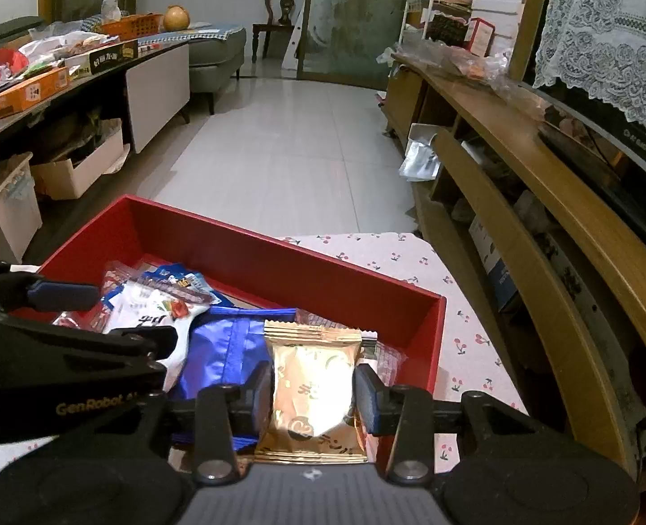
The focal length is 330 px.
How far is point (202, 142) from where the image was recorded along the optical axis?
1.19m

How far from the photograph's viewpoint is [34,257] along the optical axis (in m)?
0.47

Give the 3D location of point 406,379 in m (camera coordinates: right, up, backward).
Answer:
(0.058, -0.080, -0.216)

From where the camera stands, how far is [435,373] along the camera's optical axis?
175mm

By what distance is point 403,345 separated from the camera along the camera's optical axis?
0.26 m

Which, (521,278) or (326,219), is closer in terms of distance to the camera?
(521,278)

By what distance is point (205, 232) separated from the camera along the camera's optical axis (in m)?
0.26

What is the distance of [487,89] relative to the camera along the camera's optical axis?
31.46 inches

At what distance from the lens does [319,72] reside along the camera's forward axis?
2.26 meters

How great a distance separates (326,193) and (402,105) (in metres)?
0.51

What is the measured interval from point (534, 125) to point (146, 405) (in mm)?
847

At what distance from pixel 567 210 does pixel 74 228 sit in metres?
0.84

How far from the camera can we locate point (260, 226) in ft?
2.76

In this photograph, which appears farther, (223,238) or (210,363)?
(223,238)

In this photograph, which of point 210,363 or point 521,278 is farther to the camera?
point 521,278

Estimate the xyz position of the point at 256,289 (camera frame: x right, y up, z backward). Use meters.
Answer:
(-0.056, -0.023, -0.276)

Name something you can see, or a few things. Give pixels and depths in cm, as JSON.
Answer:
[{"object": "tiled floor", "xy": [291, 148], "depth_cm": 121.5}, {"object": "cherry-print cloth", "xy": [403, 260], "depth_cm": 35.2}, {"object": "blue packet", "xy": [229, 349], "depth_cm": 19.1}, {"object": "red box", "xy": [273, 262], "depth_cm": 25.0}]

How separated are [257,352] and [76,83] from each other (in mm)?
708
